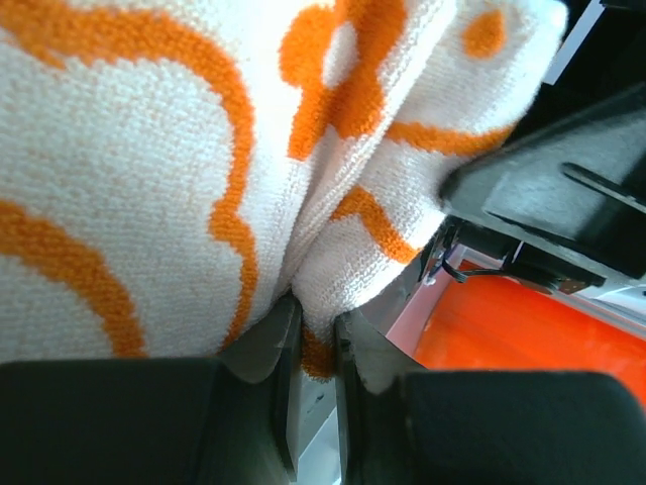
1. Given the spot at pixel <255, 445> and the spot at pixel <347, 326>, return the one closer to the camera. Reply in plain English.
The spot at pixel <255, 445>, it seems.
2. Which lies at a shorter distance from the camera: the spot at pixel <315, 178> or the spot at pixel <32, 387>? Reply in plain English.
The spot at pixel <32, 387>, I think.
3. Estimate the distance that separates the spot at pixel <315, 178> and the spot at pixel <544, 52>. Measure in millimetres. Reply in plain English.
Just about 71 millimetres.
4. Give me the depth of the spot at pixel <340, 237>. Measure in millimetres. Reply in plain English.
114 millimetres from the camera.
